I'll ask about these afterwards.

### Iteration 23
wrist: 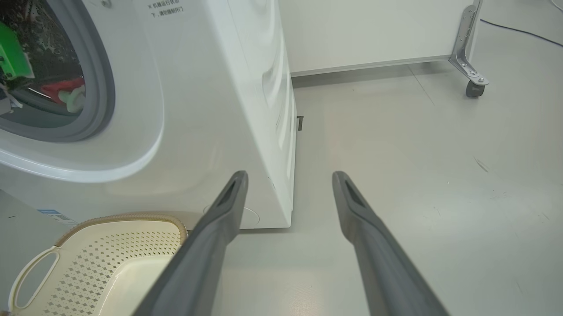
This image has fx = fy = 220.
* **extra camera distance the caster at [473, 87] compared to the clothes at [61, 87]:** 0.269 m
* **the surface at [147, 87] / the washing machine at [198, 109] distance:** 0.063 m
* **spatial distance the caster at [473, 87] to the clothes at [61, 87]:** 0.966 m

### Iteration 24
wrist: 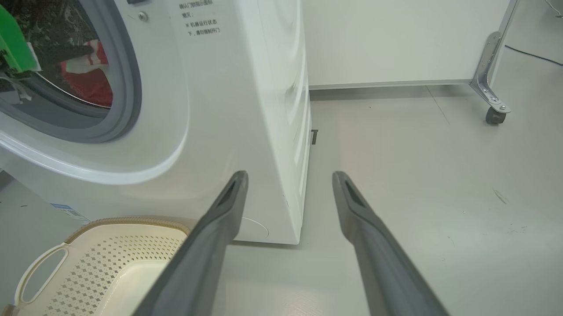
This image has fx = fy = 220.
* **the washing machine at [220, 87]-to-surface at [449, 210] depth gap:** 0.238 m
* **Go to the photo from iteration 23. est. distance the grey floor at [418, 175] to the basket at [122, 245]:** 0.654 m
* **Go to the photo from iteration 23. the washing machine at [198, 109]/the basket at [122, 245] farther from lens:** the basket
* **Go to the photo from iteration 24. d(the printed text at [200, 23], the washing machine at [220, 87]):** 0.053 m
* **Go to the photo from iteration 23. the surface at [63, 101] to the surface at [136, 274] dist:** 0.346 m
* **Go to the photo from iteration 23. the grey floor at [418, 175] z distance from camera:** 0.478 m
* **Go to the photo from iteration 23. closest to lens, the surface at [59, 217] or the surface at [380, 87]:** the surface at [59, 217]
